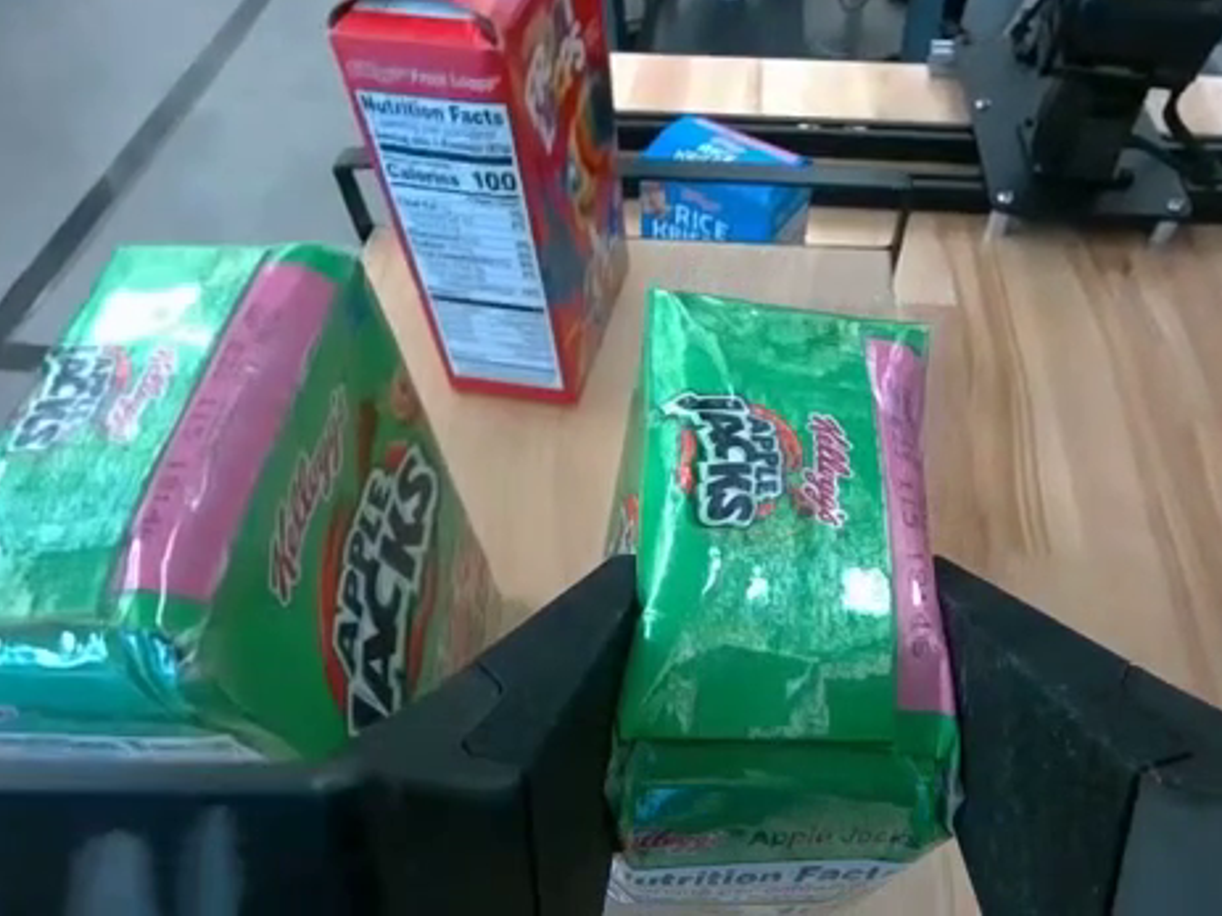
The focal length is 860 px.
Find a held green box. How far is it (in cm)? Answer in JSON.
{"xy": [769, 537], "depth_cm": 9.4}
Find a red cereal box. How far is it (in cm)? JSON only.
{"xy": [476, 180], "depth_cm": 20.6}
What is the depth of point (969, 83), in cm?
61.9
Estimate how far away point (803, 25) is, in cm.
215.3
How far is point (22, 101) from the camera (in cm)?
220.0
